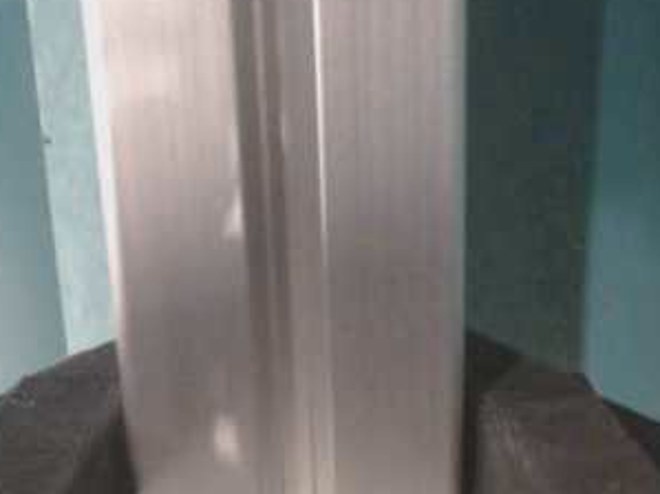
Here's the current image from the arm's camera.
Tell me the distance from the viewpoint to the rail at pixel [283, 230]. 117 millimetres
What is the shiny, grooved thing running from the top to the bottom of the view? It looks like a bare metal rail, probably an aluminium profile.
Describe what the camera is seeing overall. A silvery metal bar with a groove running along it stands upright in the middle of the view, very close to the camera. Behind it are teal surfaces in lighter and darker shades. Dark grey or black shapes fill the lower left and lower right corners.
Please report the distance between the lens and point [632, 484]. 100 millimetres
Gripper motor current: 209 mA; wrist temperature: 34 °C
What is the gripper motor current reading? 209 mA
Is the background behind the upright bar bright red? No, it's teal.
